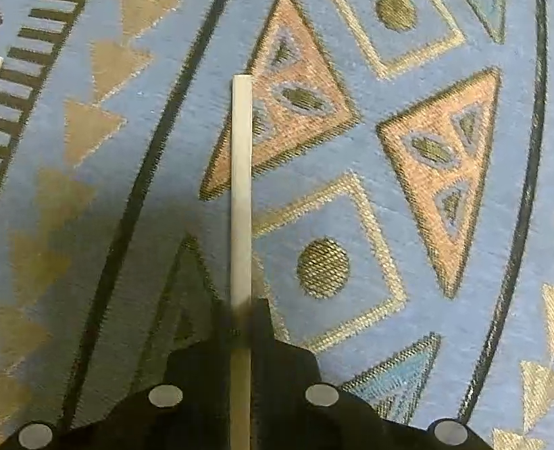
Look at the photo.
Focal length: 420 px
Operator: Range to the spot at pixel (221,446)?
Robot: 7.1 centimeters.
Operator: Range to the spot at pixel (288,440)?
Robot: 7.5 centimeters.
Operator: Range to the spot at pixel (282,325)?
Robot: 13.0 centimeters.
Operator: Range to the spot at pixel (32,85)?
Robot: 14.3 centimeters.
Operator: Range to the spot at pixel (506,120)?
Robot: 13.7 centimeters.
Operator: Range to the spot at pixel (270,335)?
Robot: 10.5 centimeters.
